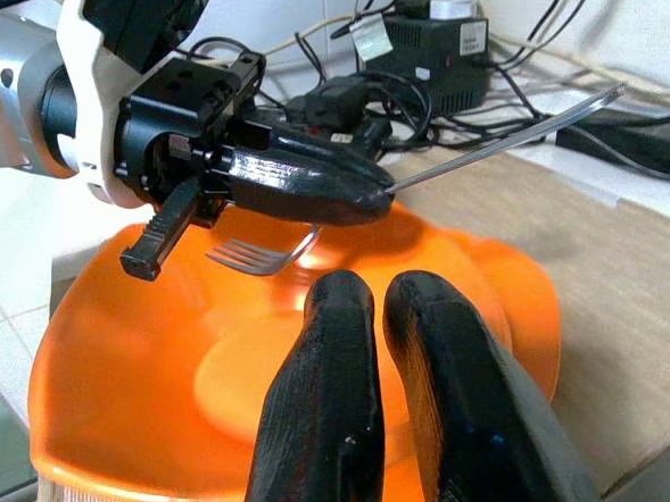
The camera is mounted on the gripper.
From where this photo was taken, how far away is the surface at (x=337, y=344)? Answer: 7.0 cm
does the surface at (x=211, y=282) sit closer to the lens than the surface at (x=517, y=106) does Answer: Yes
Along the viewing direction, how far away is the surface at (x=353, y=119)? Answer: 48.0 cm
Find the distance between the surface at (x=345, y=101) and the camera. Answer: 46.2 cm
